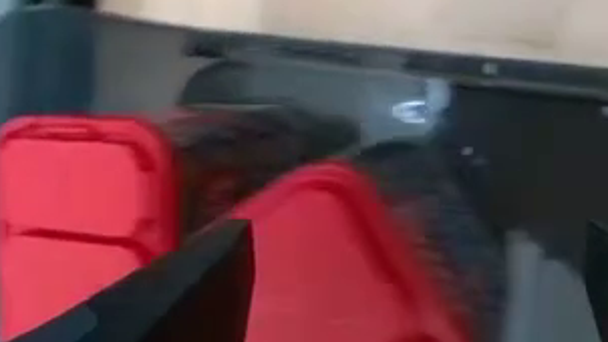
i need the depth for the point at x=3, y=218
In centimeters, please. 14.8
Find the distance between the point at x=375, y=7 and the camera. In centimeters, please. 20.1
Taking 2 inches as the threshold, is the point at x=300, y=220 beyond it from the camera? yep
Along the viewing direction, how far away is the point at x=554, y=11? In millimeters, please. 183
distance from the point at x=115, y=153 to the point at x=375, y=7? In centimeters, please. 10.2
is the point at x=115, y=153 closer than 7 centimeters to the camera nope
